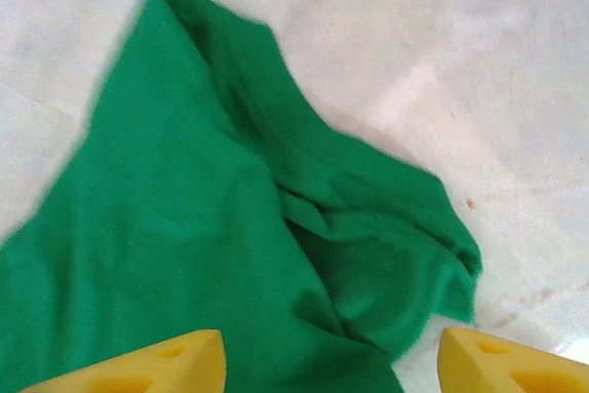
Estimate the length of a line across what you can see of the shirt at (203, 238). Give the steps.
True span ≈ 19.1 cm
Opposite edges: (57, 179), (423, 327)
Span in pixels = sqrt((423 - 57)^2 + (327 - 179)^2) = 395 px
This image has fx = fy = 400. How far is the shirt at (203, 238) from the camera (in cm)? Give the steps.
Distance from the camera = focal length * true span / span in pixels = 400 * 19.1 / 395 = 19.3 cm
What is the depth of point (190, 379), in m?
0.074
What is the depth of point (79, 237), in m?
0.194
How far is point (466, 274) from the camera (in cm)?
16.8
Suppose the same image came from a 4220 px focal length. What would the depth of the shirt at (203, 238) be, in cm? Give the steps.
Distance from the camera = focal length * true span / span in pixels = 4220 * 19.1 / 395 = 204.1 cm
